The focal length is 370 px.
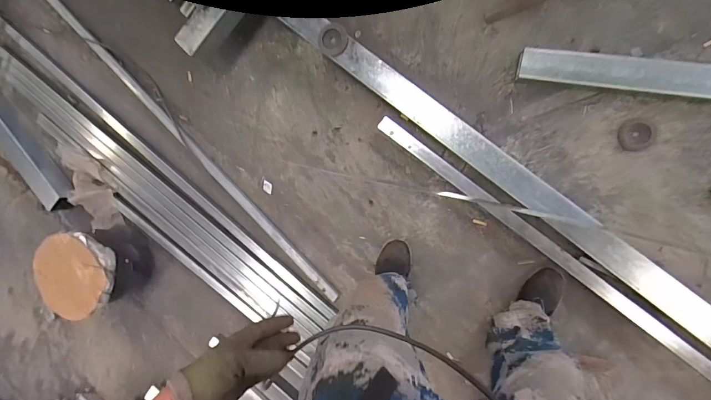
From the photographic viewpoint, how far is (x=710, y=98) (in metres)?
0.86

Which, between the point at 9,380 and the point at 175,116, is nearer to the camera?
the point at 175,116

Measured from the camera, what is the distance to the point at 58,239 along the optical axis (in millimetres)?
1087

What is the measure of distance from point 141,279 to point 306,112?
0.86m

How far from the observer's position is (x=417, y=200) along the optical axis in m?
1.09

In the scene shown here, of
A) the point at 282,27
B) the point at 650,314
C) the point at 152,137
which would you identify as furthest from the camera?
the point at 152,137

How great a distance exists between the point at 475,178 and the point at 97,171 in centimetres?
124.7

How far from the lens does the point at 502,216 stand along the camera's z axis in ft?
3.35

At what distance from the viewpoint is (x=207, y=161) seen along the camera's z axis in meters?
1.21

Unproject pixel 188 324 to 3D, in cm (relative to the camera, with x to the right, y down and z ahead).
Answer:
(-58.0, 43.5, 127.4)

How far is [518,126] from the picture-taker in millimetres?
999

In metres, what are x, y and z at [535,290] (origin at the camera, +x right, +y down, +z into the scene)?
(0.500, 0.250, 1.017)

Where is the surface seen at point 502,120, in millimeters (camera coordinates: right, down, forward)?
(403, -219, 1007)

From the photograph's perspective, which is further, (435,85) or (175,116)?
(175,116)

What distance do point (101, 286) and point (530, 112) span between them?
1379 mm

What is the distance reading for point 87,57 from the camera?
49.48 inches

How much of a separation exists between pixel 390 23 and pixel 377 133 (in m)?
0.31

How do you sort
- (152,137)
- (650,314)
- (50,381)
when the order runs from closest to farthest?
(650,314)
(152,137)
(50,381)

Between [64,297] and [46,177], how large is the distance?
1.550ft

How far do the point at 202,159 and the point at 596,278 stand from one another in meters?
1.22

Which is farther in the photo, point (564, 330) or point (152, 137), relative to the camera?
point (152, 137)

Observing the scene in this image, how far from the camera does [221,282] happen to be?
122.5 cm

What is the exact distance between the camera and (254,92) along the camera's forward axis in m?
1.16
